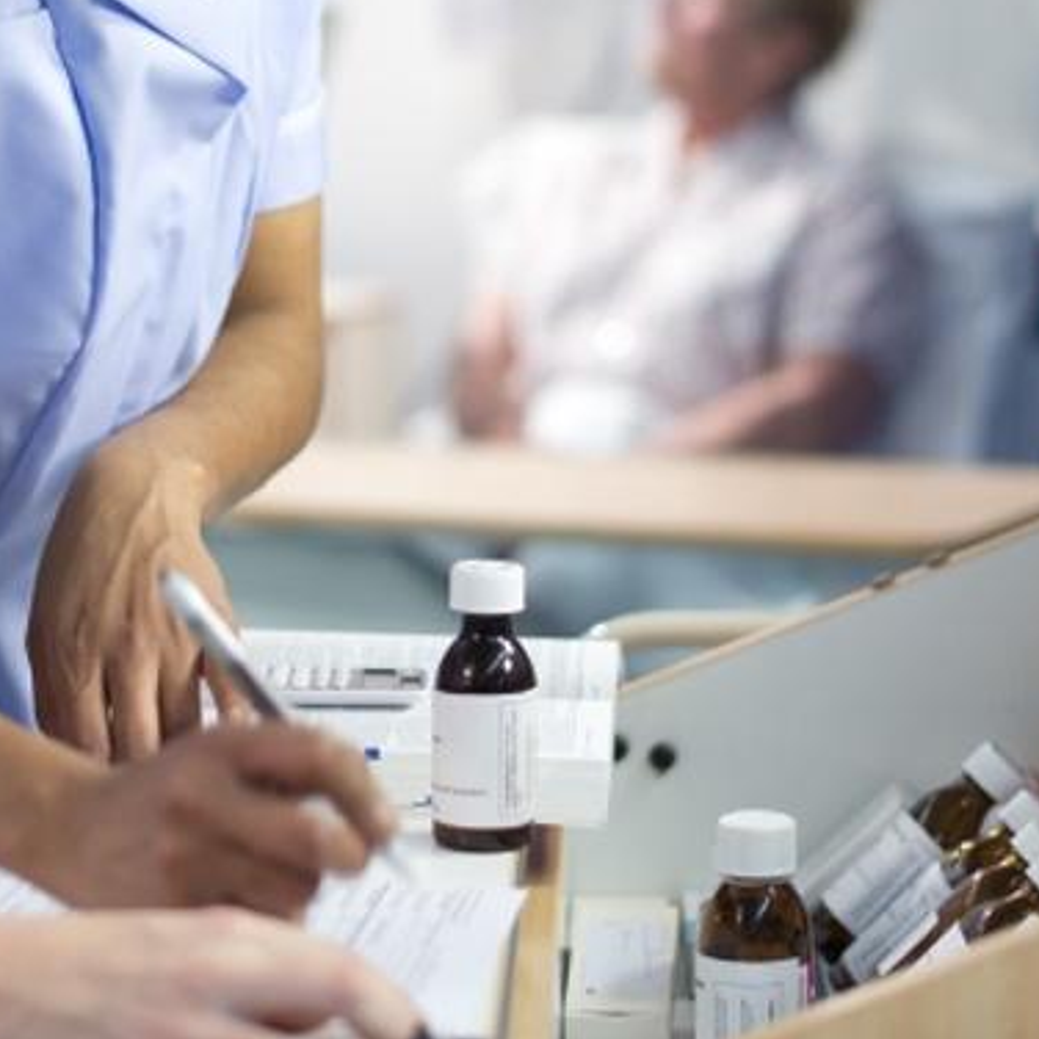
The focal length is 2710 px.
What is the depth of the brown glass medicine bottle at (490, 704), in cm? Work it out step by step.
Edge pixels: (484, 558), (481, 852)
True size ≈ 15.5 cm
Size in the image = √((484 − 481)² + (852 − 558)²) = 294 px
Distance = focal length × true size / size in the image = 2710 × 15.5 / 294 = 142.9 cm
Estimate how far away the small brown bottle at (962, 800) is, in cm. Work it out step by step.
Edge pixels: (929, 838), (1013, 761)
True size ≈ 7.2 cm
Size in the image = √((1013 − 929)² + (838 − 761)²) = 114 px
Distance = focal length × true size / size in the image = 2710 × 7.2 / 114 = 171.2 cm
